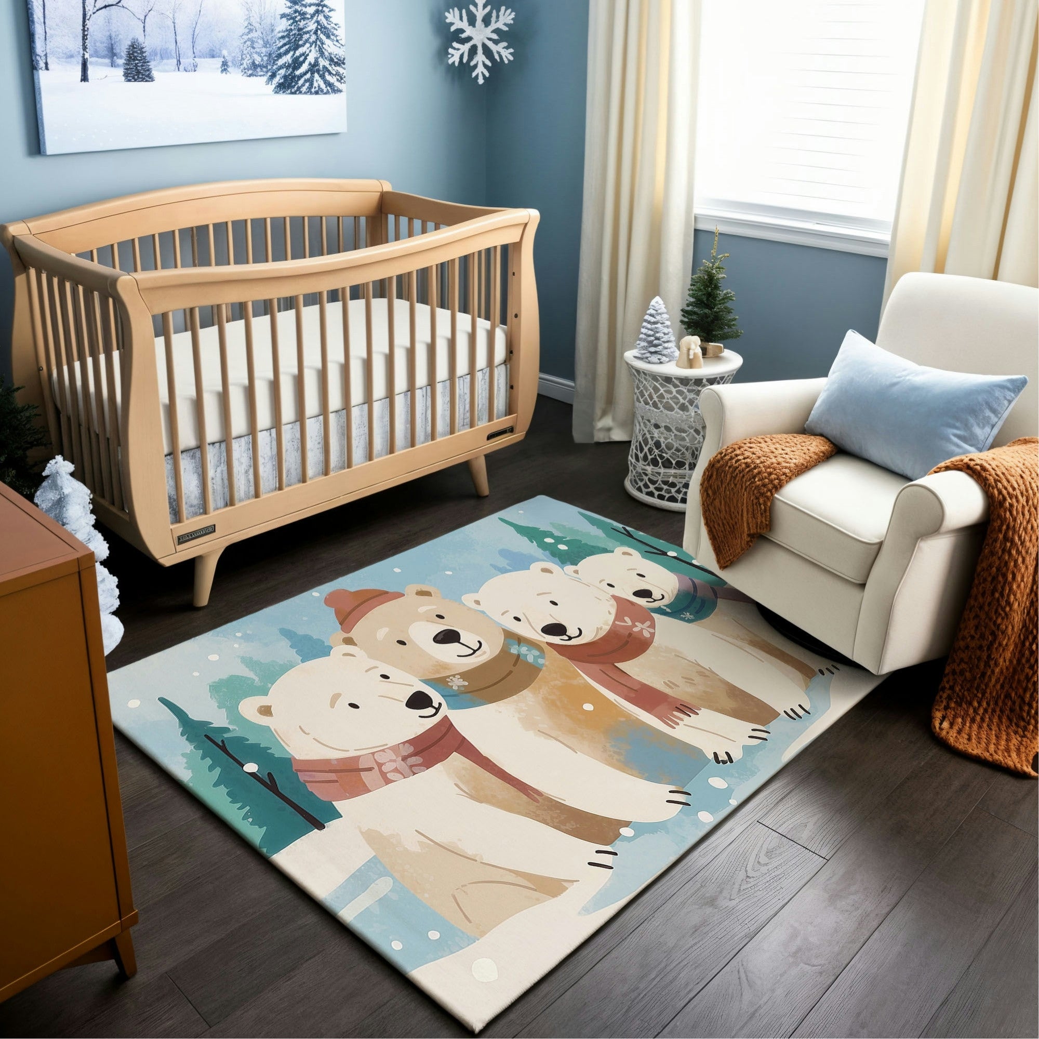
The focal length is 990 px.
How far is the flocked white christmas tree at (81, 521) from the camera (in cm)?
190.1
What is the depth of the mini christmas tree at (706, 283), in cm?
301.4
